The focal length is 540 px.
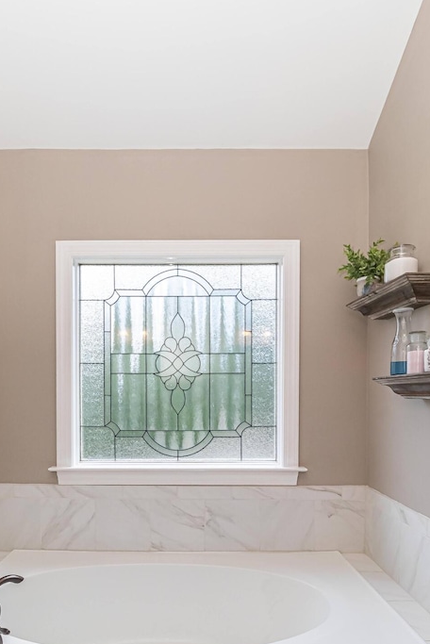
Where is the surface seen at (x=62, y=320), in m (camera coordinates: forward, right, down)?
(2.55, -0.72, -0.01)

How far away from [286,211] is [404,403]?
1042 millimetres

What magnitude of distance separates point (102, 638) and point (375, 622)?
117 cm

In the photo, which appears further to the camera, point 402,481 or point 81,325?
point 81,325

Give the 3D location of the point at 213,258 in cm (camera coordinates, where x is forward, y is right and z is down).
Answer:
(266, -1, -30)

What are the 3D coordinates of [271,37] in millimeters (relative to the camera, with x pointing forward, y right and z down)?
(2258, 214, -1106)

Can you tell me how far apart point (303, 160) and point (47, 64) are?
47.1 inches

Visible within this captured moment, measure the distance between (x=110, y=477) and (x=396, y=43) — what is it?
7.15 feet

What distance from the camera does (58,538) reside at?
2.48m

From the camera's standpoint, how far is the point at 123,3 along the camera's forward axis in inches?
83.6

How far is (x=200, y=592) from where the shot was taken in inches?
90.9

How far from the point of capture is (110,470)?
249cm

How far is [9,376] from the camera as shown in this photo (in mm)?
2534

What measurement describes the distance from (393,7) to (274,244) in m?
0.99

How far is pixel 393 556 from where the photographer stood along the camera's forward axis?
2230 mm

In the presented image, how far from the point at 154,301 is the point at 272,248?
0.62m

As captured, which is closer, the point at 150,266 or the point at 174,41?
the point at 174,41

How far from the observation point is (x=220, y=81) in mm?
2394

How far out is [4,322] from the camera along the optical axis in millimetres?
2553

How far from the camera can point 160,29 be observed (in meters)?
2.21
